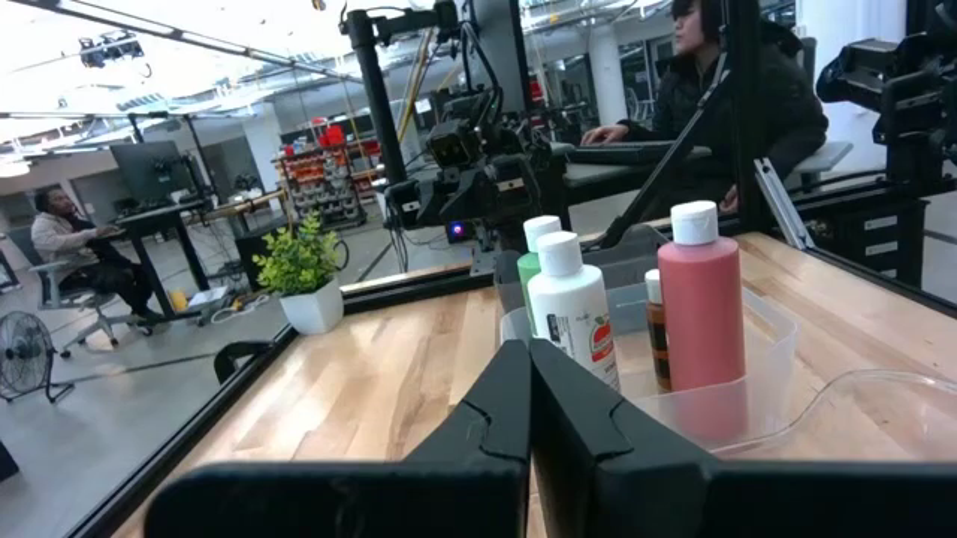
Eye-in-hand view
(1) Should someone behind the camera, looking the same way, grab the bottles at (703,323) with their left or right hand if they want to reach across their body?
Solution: Left
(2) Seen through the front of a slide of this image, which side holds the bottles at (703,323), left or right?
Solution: Right
